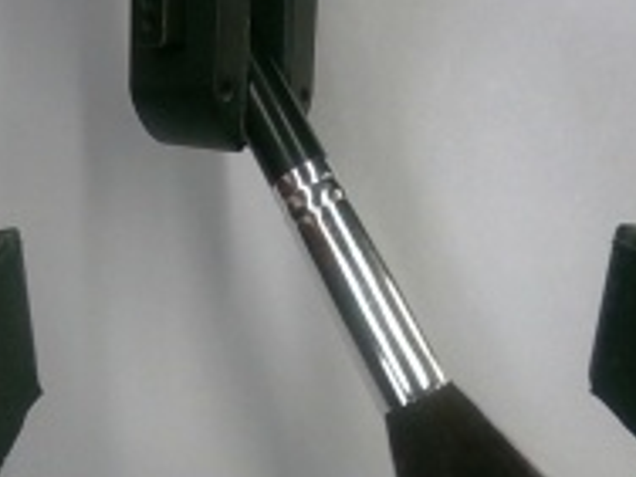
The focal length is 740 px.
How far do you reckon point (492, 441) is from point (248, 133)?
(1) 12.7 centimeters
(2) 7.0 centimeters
(2) 7.0 centimeters
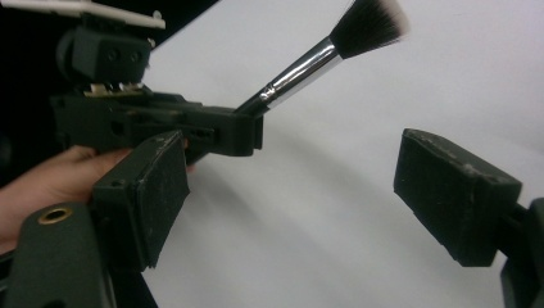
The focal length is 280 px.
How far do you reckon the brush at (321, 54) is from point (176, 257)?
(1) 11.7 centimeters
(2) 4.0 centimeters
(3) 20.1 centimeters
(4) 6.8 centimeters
(3) 20.1 centimeters
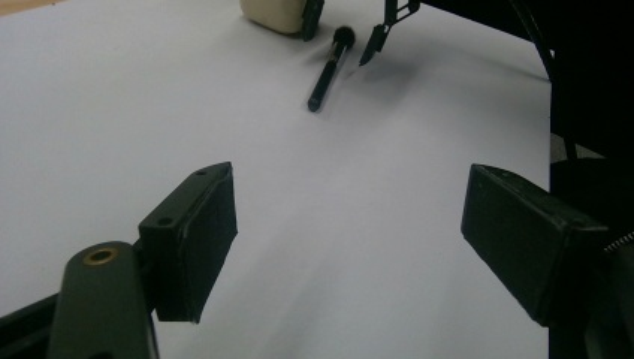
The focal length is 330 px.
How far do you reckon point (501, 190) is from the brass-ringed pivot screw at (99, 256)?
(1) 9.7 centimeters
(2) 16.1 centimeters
(1) 9.7 centimeters
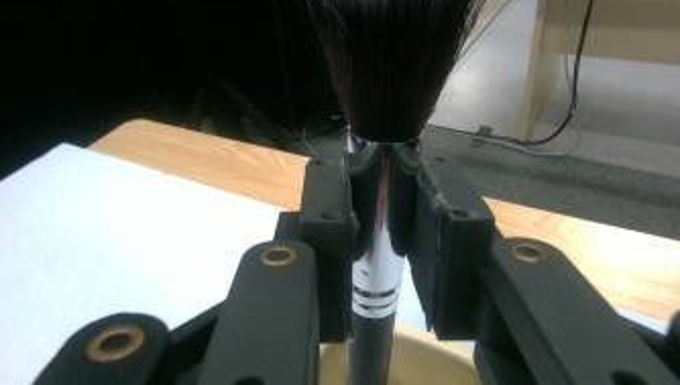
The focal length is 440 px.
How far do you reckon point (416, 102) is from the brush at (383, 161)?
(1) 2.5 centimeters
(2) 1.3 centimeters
(2) 1.3 centimeters
